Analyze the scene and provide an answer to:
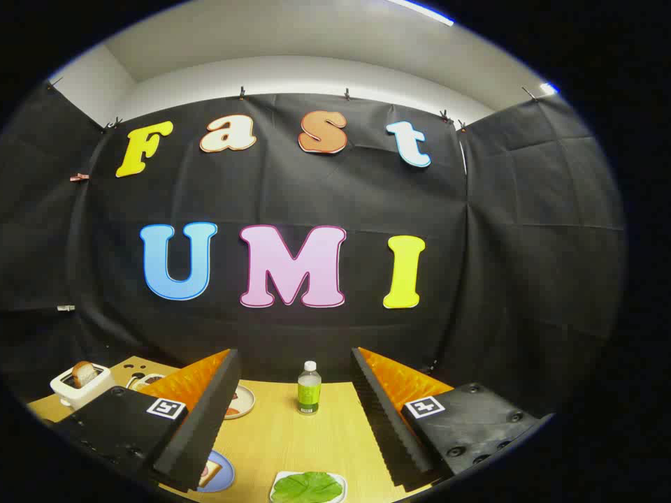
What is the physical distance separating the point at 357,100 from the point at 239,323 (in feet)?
4.084

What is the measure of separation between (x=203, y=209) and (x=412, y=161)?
0.883 meters

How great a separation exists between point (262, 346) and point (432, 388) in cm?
76.6

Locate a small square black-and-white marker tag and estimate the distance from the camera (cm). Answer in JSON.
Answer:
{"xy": [166, 409], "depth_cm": 4.6}

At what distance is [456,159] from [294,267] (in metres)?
0.978

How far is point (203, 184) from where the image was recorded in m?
0.723

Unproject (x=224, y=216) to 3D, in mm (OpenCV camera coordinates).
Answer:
(-386, -147, 728)

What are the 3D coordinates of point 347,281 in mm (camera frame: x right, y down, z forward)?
(44, 121, 794)

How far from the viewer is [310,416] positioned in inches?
18.95

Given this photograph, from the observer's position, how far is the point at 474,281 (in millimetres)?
852

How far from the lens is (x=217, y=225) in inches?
28.38

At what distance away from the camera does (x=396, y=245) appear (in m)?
0.843

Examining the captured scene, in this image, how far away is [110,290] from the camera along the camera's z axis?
1.985ft

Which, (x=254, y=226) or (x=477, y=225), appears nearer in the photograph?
(x=254, y=226)

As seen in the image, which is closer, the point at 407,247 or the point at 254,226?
the point at 254,226

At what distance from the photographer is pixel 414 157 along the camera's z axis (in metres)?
0.901

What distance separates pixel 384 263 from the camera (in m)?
0.828
